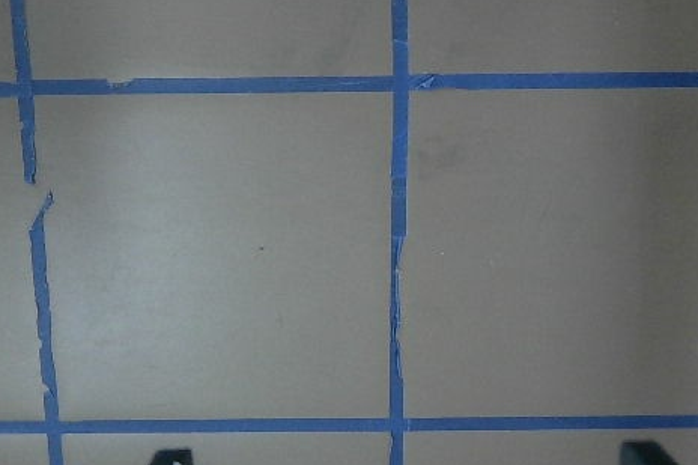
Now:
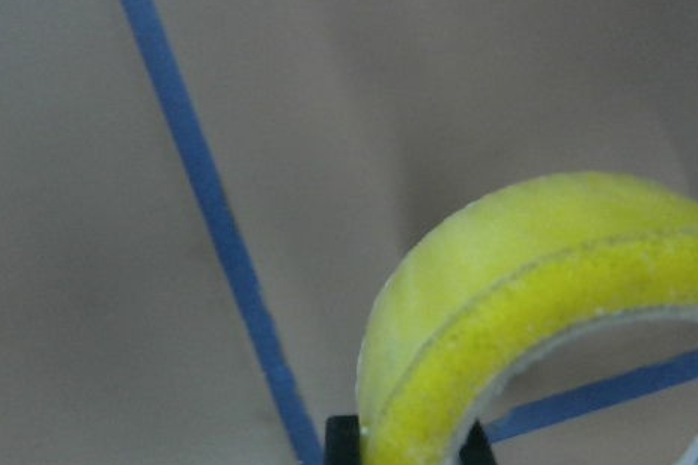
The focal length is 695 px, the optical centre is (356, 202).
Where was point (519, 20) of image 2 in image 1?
out of view
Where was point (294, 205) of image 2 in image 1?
out of view
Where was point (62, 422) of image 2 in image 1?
out of view
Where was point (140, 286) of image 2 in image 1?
out of view
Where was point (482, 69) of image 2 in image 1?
out of view
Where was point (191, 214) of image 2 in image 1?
out of view
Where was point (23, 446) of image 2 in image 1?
out of view
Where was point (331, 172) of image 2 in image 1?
out of view
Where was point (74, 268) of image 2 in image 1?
out of view
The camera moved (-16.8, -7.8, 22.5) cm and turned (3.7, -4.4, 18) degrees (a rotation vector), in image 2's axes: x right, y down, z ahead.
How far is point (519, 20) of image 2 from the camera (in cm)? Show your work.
Same point in image 1: out of view, so can't triangulate
Depth by eye ≈ 22.3 cm
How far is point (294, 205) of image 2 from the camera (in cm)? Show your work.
Same point in image 1: out of view, so can't triangulate
Depth by eye ≈ 23.2 cm
